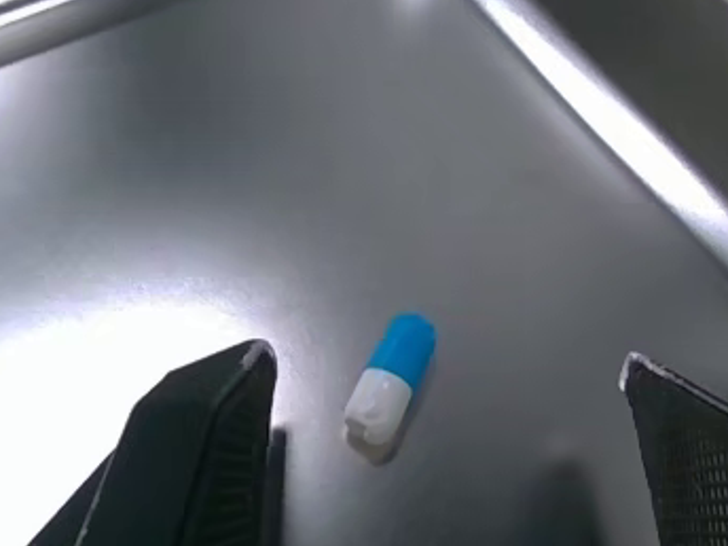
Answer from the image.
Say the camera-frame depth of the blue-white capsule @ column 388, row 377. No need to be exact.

111 millimetres

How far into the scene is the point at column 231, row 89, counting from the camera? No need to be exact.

143 millimetres

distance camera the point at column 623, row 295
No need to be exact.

128 millimetres

